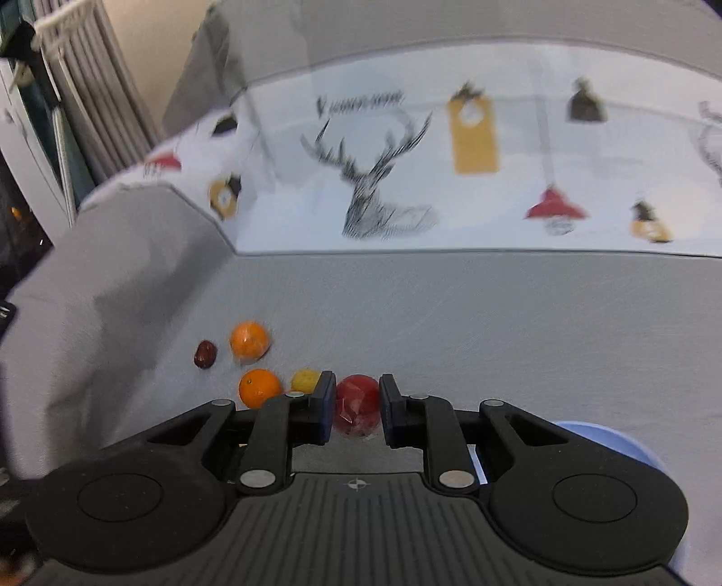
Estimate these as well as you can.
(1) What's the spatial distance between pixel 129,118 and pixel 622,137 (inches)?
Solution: 42.1 in
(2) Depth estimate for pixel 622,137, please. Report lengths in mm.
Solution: 305 mm
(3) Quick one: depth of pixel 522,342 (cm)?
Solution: 26.5 cm
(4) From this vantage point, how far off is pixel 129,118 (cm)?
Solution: 65.7 cm
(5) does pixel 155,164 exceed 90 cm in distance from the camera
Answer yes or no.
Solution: no
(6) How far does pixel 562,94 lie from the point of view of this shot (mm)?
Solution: 320 mm
